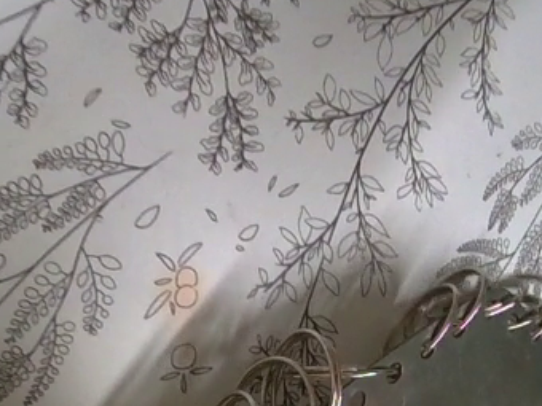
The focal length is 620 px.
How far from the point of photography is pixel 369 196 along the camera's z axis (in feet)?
0.511

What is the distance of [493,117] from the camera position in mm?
177

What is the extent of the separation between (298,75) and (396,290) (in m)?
0.057

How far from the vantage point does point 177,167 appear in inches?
5.25

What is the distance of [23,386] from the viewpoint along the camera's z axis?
114 mm

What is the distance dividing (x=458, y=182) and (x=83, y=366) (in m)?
0.106

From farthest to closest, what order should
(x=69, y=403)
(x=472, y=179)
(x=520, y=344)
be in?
1. (x=472, y=179)
2. (x=520, y=344)
3. (x=69, y=403)

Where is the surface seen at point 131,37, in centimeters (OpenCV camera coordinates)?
(-3.0, -3.5, 13.1)

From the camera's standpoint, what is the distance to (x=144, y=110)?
131 mm

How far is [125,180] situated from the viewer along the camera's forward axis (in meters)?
0.128

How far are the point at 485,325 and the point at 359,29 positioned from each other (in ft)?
0.248

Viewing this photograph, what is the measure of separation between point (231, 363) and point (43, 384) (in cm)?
4.1

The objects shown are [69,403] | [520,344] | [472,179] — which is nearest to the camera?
[69,403]

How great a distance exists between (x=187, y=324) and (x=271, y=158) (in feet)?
0.139

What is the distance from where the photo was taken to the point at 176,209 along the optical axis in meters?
0.132

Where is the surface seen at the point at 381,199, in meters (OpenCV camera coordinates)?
(0.026, -0.001, 0.157)

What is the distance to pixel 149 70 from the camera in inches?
5.21

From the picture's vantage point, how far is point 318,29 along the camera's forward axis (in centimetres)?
15.3

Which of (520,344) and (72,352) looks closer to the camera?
(72,352)

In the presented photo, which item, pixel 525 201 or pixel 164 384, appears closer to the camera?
pixel 164 384

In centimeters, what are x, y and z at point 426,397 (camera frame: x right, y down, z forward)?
(3.1, 4.0, 13.1)

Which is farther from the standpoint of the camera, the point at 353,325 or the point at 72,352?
the point at 353,325
